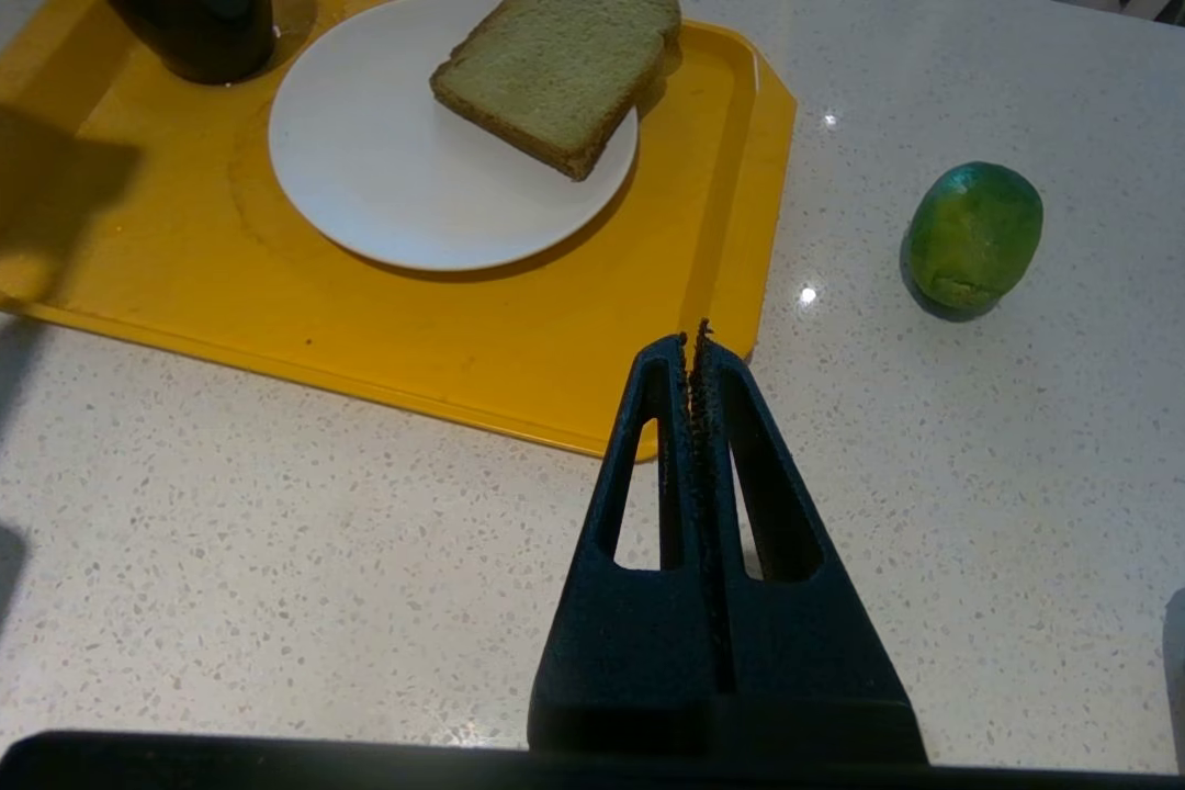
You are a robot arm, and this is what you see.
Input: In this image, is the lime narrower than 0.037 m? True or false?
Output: false
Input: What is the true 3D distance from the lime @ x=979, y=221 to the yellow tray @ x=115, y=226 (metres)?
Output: around 0.448 m
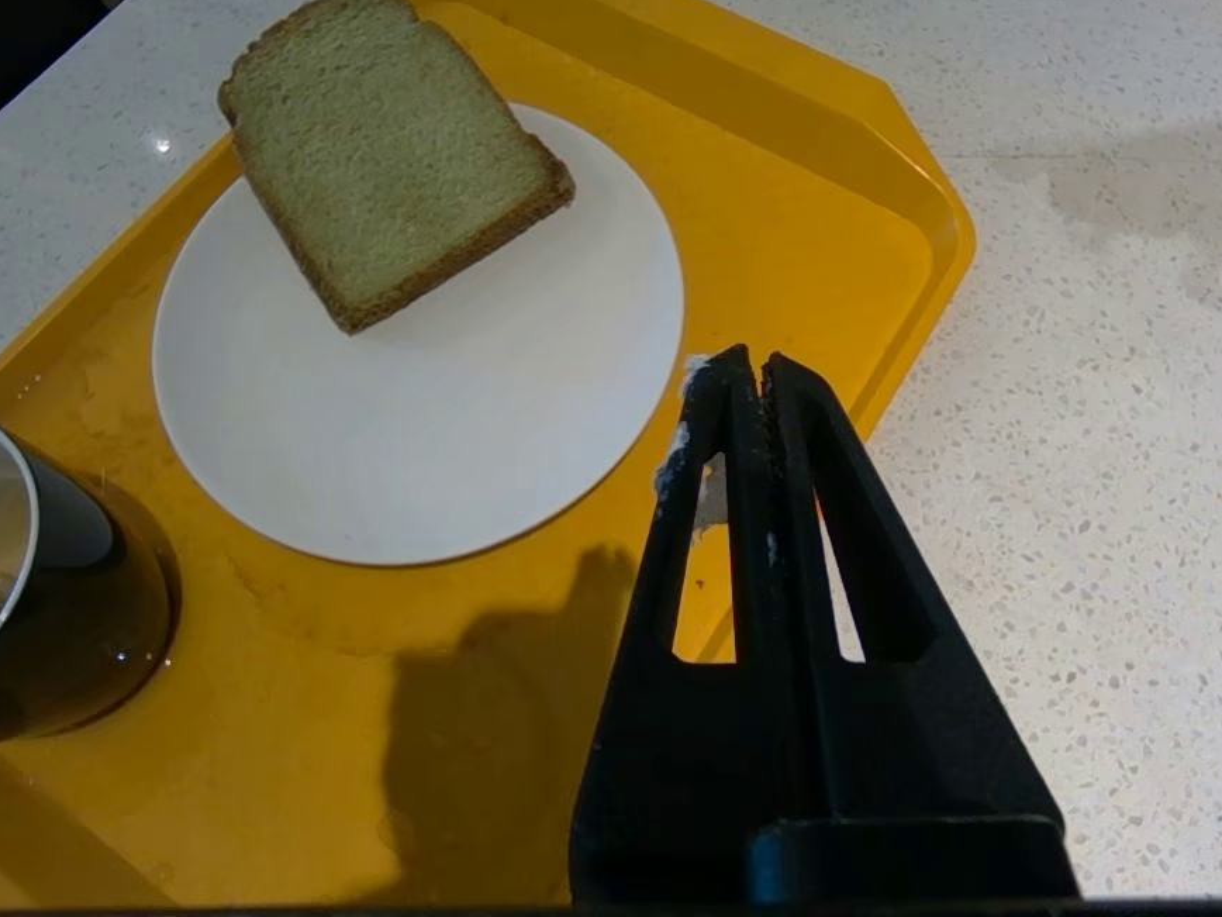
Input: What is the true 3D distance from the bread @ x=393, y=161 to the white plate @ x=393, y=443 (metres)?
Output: around 0.110 m
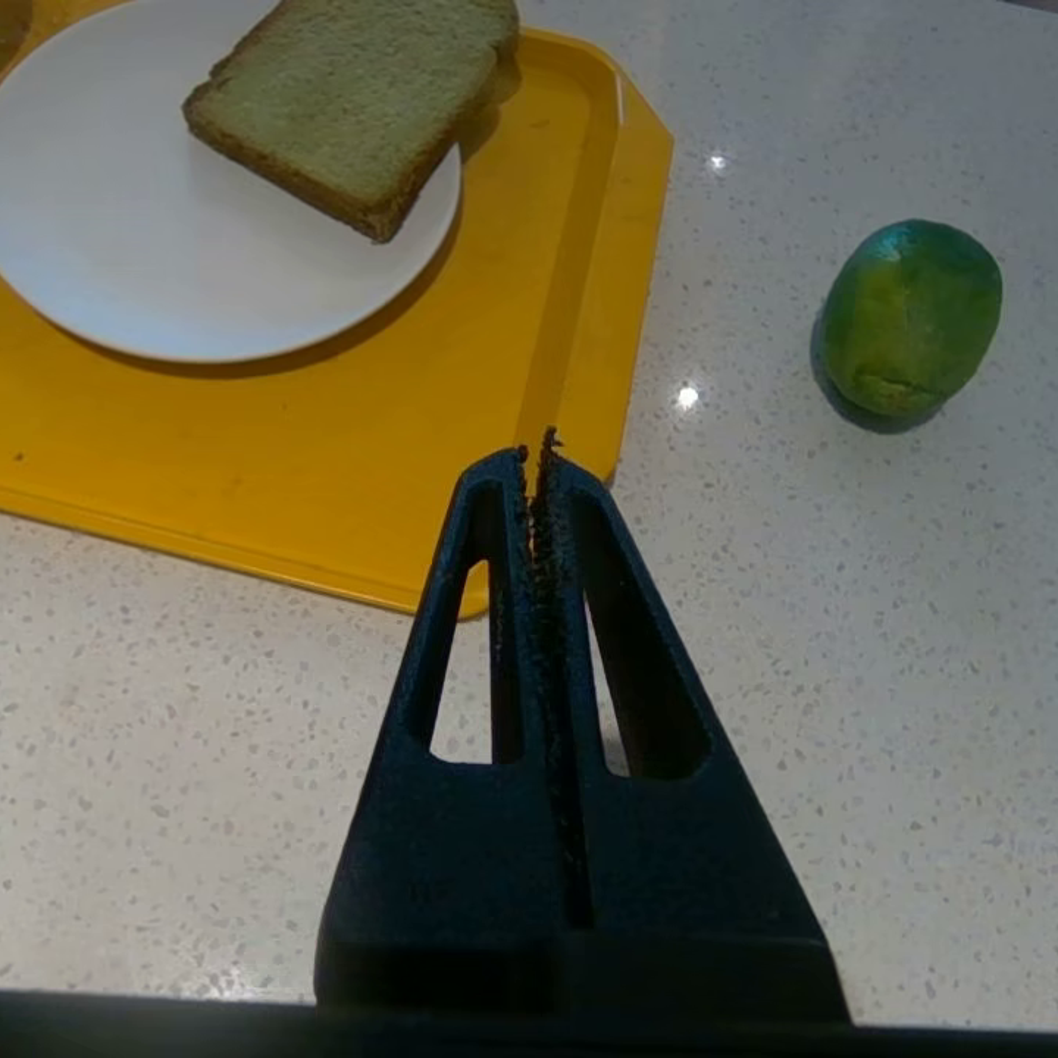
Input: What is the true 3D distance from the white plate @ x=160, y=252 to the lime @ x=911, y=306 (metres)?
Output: around 0.285 m
